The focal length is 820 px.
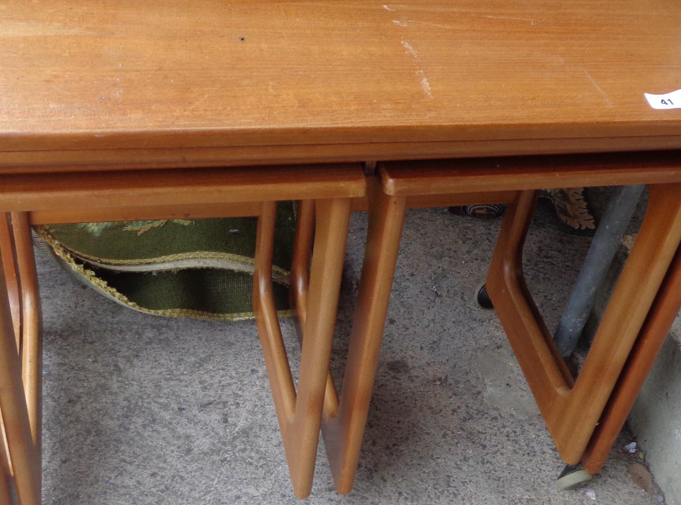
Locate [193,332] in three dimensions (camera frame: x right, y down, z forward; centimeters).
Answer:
(-30, 16, 169)

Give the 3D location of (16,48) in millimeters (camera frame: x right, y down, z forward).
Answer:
(-359, -226, 893)

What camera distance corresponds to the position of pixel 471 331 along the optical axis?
1770 millimetres

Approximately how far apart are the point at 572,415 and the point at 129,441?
780 millimetres

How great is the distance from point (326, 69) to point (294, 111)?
0.34ft

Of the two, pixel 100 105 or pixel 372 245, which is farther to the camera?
pixel 372 245

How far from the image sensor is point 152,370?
1.60 meters

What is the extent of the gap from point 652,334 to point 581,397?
193mm

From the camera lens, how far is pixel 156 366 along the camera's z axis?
1606 millimetres

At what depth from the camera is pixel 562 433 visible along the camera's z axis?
1.49 metres

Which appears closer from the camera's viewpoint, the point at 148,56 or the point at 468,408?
the point at 148,56

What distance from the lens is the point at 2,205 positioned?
2.73ft

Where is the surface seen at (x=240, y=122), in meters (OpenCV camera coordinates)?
(-0.10, -0.13, 0.83)

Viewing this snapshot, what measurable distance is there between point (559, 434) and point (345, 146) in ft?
2.79

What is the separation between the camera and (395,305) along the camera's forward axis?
1816 mm

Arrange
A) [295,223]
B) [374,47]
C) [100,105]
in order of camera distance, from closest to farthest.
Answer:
1. [100,105]
2. [374,47]
3. [295,223]

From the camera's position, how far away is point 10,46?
894mm

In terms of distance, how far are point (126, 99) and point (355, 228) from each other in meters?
1.21

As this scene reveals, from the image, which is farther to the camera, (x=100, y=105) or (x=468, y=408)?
(x=468, y=408)

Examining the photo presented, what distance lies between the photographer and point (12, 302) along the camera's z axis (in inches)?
60.4

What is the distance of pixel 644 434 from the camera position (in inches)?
61.7

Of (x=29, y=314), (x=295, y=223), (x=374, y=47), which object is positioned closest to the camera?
(x=374, y=47)

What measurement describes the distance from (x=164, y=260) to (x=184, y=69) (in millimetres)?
868
